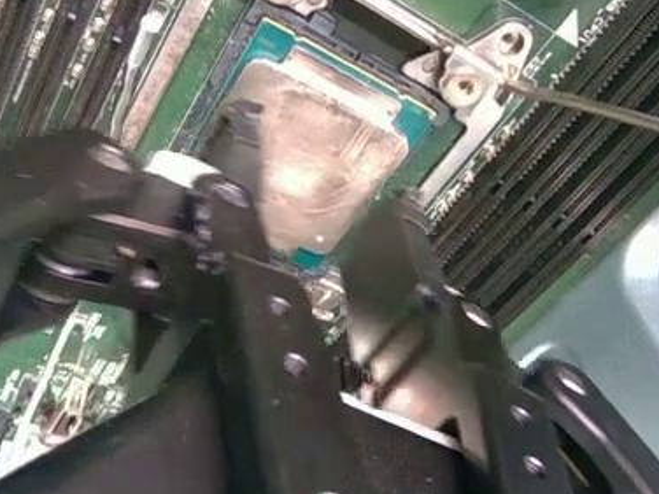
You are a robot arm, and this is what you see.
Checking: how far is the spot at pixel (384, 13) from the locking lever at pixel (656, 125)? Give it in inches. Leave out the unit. 2.2
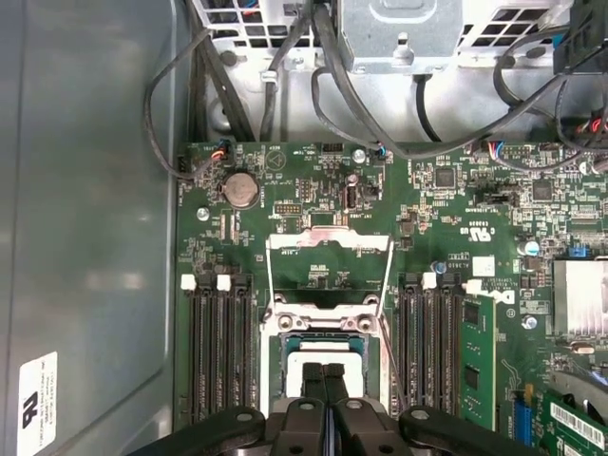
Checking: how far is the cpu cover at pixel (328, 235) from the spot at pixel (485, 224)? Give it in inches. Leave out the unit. 3.7
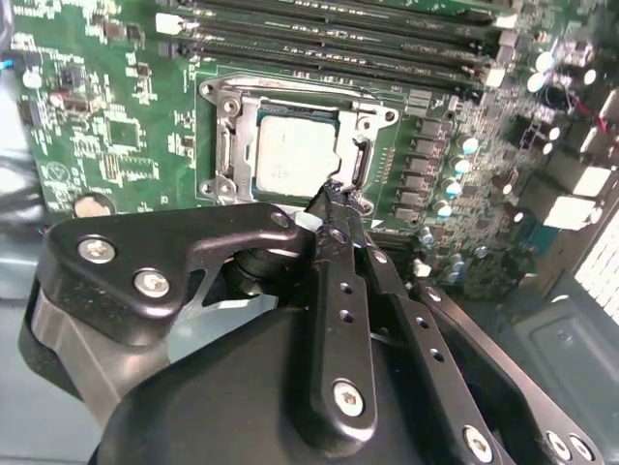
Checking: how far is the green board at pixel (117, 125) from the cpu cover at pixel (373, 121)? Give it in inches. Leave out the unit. 5.3
